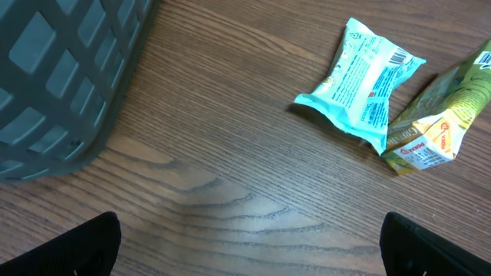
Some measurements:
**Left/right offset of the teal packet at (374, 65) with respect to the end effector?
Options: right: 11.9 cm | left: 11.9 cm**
right: 11.9 cm

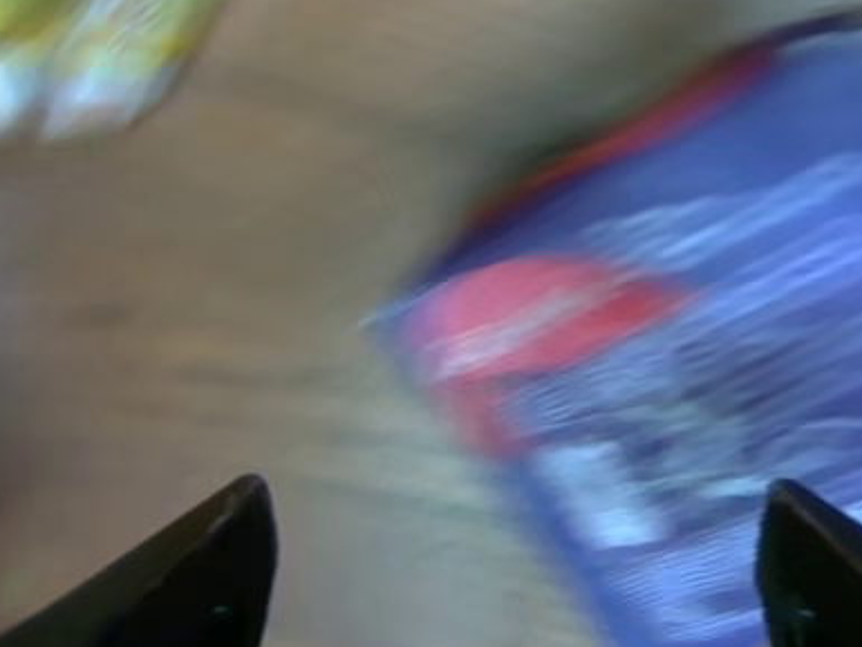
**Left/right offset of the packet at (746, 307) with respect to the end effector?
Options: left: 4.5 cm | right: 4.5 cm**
right: 4.5 cm

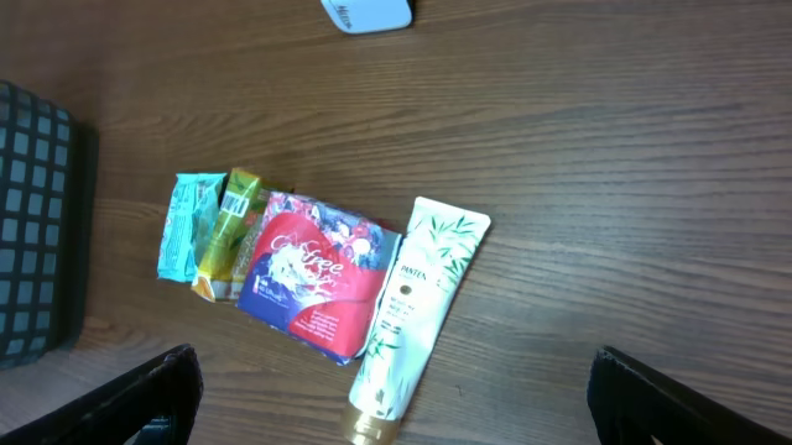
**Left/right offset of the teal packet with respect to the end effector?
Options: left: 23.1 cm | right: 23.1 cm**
left: 23.1 cm

